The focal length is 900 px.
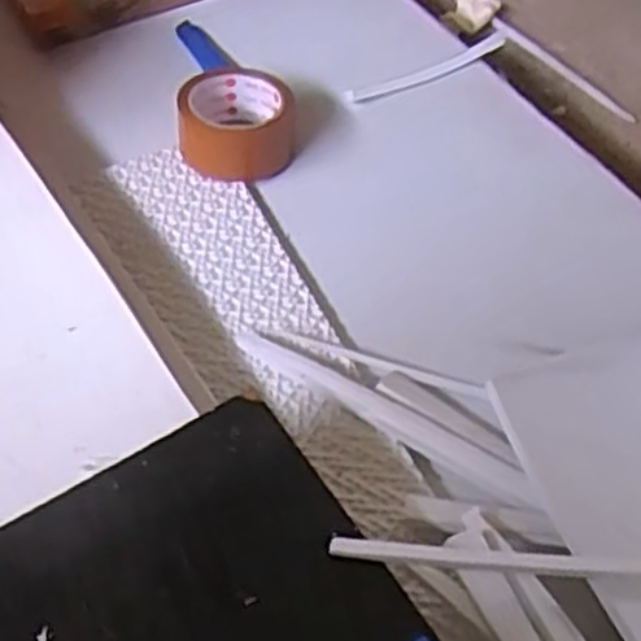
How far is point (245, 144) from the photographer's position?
751 mm

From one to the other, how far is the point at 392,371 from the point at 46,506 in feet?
0.814

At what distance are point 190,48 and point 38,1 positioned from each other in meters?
0.151

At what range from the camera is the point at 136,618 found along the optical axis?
0.497 m

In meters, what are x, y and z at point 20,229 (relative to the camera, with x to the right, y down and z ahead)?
(-0.224, -0.068, 0.678)

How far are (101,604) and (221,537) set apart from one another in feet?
0.240

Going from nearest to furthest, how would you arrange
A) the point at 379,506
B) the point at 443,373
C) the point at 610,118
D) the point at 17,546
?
the point at 17,546 < the point at 379,506 < the point at 443,373 < the point at 610,118

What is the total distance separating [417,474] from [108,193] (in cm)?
35.7

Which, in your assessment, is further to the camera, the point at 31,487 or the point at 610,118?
the point at 610,118

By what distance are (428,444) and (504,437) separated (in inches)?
2.09

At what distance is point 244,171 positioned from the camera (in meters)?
0.772

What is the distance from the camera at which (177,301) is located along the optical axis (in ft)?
2.269

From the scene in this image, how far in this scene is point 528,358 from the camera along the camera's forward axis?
2.083ft

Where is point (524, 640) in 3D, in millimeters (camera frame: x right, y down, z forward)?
(115, 179, 507)

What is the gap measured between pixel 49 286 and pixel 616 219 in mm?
434

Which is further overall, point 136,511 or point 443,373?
point 443,373

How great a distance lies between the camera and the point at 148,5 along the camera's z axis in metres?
0.927

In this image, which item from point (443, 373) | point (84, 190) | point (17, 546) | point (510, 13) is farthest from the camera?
point (510, 13)

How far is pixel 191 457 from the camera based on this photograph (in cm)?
55.2

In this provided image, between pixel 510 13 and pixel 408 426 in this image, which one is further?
pixel 510 13

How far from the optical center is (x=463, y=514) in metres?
0.558

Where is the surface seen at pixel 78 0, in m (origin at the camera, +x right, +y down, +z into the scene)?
(-0.241, -0.318, 0.896)

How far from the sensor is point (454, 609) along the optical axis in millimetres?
527
